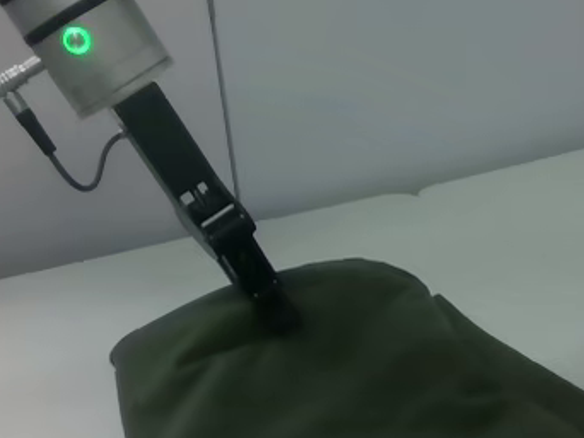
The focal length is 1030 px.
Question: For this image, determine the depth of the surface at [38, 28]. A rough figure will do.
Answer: 19 inches

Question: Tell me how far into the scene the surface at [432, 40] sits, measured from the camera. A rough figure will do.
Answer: 37 inches

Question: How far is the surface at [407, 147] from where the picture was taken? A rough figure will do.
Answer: 38 inches

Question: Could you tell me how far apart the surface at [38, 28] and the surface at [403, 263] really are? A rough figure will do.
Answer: 14 inches

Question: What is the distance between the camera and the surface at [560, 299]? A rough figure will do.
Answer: 26 inches

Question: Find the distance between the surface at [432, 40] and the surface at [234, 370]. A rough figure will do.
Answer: 18 inches

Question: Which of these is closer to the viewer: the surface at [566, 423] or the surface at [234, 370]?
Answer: the surface at [566, 423]

